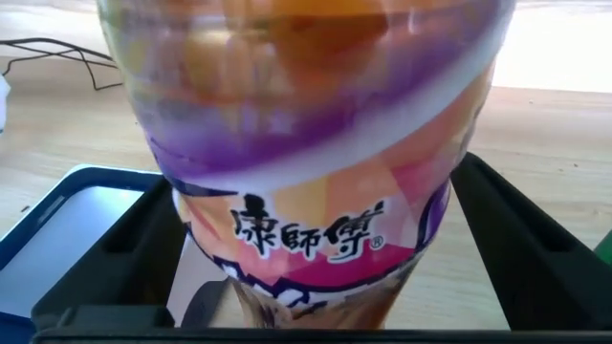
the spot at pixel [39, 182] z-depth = 0.29m
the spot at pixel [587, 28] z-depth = 0.32m
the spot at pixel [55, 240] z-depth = 0.15m
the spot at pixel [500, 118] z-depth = 0.32m
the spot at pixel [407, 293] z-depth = 0.19m
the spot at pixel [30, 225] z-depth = 0.15m
